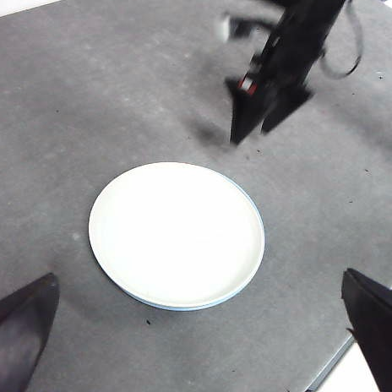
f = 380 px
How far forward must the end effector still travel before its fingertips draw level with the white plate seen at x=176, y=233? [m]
Close to 0.323 m.

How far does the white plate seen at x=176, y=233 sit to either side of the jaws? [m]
Something like 0.033 m to the left.

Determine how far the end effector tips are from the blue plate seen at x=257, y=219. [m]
Looks like 0.374 m.

